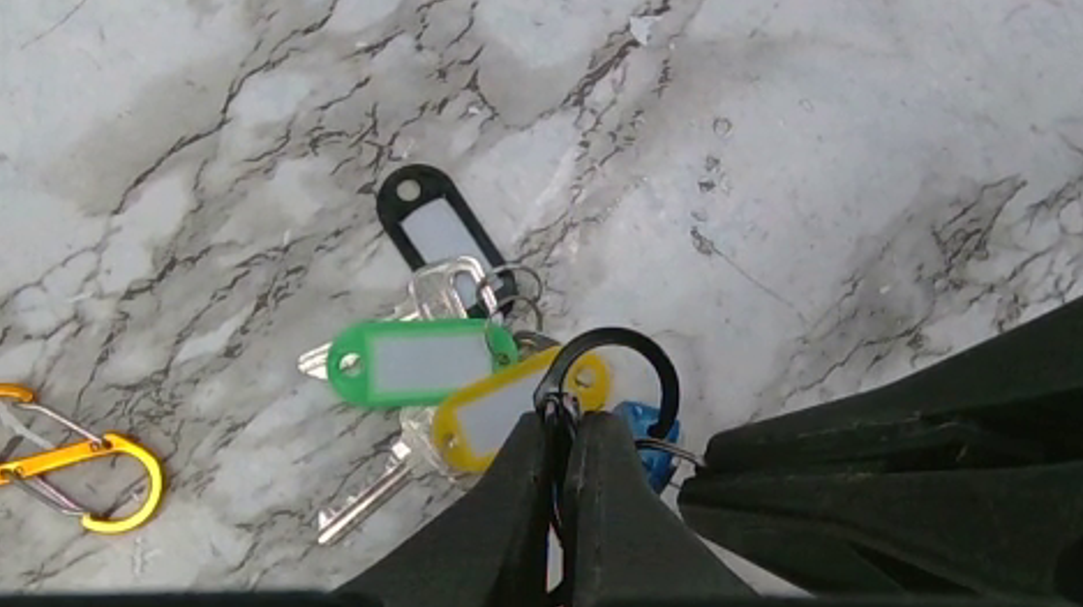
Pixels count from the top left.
Please work out how wide the green tag at <386, 365> is. Round it. -> around 2 cm
Tell me how long the green tag at <386, 365> is, end to end. Round it. -> around 5 cm
depth from camera for the green tag at <386, 365>
Round it. -> around 23 cm
